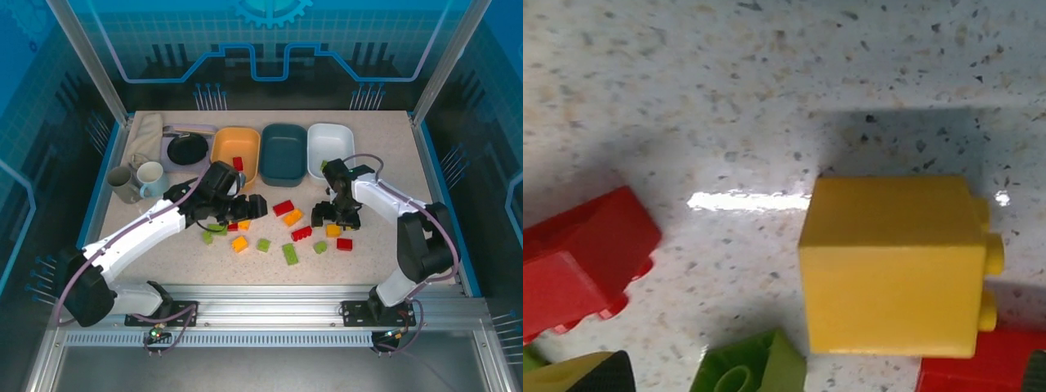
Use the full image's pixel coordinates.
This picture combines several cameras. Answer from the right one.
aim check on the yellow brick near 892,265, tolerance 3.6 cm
yep

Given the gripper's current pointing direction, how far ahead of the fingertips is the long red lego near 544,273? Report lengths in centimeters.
2.2 cm

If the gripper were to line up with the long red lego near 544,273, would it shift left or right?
left

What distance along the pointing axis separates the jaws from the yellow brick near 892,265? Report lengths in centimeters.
1.3 cm

